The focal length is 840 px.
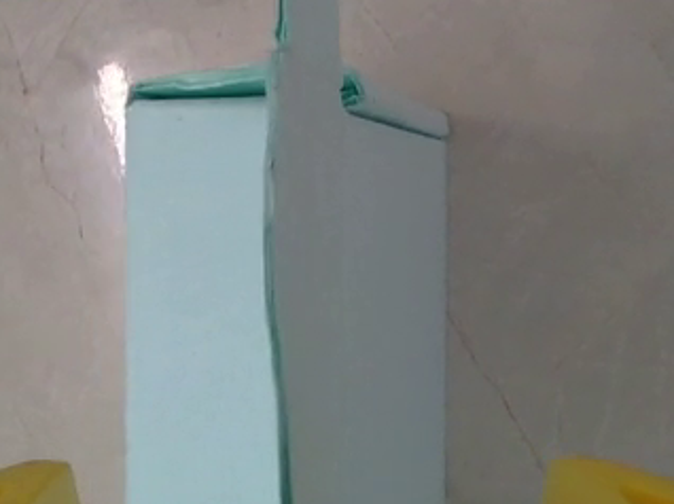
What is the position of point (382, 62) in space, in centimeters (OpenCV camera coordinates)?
(1.3, -5.3, 23.0)

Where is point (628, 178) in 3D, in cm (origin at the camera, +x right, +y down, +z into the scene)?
(7.4, -1.9, 21.6)

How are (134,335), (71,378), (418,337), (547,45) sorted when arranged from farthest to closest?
(71,378) > (547,45) > (418,337) > (134,335)

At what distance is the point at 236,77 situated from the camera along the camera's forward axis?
0.138 metres

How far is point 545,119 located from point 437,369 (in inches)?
2.82

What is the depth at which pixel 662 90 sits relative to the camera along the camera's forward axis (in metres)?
0.212

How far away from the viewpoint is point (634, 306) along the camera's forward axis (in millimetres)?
218

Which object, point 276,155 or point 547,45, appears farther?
point 547,45

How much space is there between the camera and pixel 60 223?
0.262m

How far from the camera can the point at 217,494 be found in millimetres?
141

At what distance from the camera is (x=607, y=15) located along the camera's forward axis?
21.4cm

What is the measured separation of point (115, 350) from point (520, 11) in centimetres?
15.7

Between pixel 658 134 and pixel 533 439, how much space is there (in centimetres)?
8.6

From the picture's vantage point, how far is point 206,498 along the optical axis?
0.141m

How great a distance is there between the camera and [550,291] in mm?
223

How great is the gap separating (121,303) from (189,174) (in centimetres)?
13.1

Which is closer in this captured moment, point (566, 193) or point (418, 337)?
point (418, 337)

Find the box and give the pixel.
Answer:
(285, 380)
